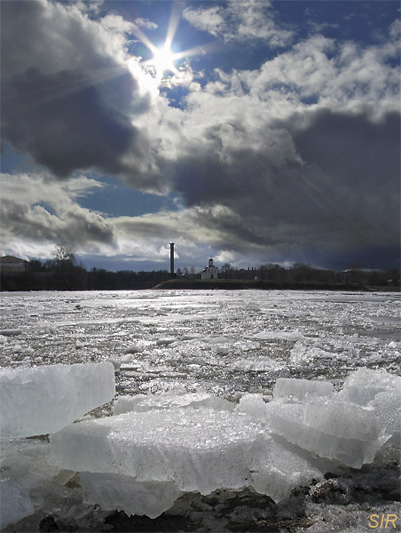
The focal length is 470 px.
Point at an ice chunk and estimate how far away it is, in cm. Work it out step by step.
Location: (184, 452)
Edge pixels: (51, 441), (322, 471)
Size in the image = sqrt((322 - 51)^2 + (471 - 441)^2) = 273 px
Actual size ≈ 100.0 cm
Distance = focal length * actual size / size in the image = 470 * 100.0 / 273 = 172.2 cm
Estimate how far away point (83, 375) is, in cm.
176.9
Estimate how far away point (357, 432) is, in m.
1.747
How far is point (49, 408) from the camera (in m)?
1.746
